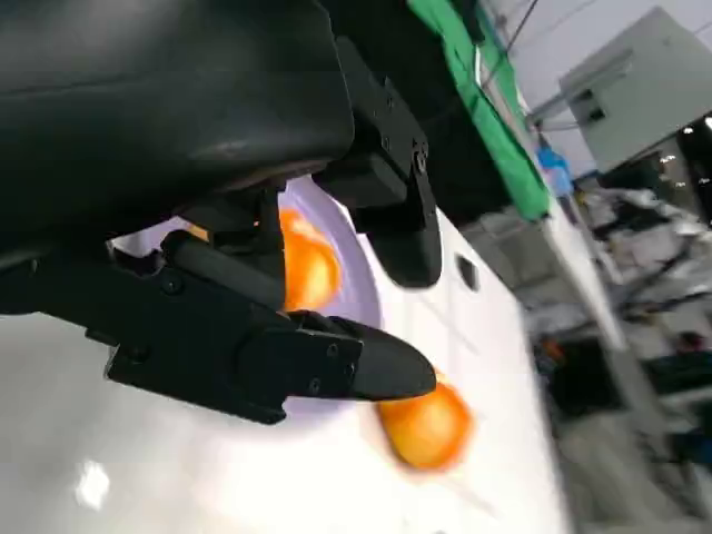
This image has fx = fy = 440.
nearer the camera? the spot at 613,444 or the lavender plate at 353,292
The lavender plate at 353,292
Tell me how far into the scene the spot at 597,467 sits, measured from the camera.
240.1 centimetres
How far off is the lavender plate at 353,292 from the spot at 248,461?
16.5 centimetres
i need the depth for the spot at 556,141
197.9 centimetres
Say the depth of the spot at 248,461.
23.8 centimetres
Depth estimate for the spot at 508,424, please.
53.9 centimetres
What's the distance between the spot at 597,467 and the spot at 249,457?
274.8 centimetres
